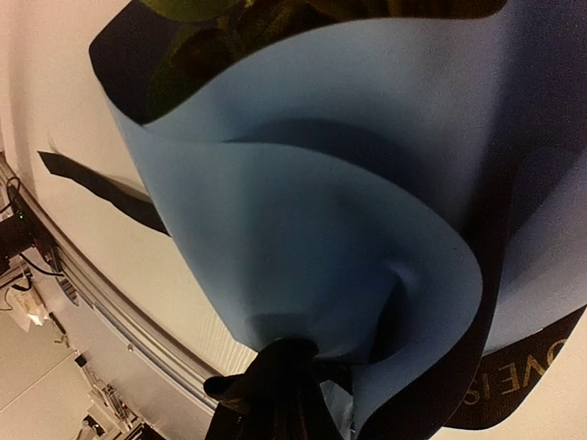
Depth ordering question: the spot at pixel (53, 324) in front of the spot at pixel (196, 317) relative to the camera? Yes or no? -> No.
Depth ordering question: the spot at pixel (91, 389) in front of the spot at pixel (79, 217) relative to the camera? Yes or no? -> No.
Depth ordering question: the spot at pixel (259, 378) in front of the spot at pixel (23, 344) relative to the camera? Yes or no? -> Yes.
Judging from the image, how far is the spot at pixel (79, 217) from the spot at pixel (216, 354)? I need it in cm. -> Around 22.6 cm.
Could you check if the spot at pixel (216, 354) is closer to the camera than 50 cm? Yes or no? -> Yes.
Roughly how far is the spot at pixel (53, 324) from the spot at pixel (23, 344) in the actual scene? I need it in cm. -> Around 103.3 cm.
